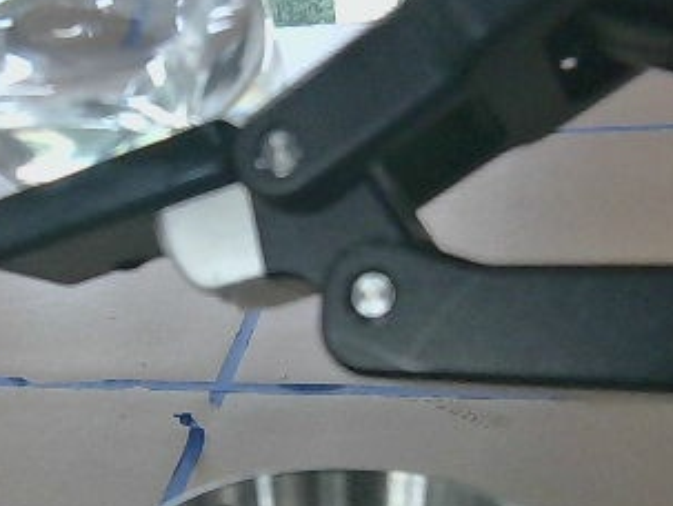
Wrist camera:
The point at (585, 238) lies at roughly 29.6 inches from the camera.
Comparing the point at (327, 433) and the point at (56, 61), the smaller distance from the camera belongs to the point at (56, 61).
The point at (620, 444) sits 21.3 inches from the camera.
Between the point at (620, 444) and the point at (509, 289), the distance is 18.1 inches.
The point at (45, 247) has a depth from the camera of 5.3 inches.
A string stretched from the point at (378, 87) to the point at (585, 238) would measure 25.9 inches.
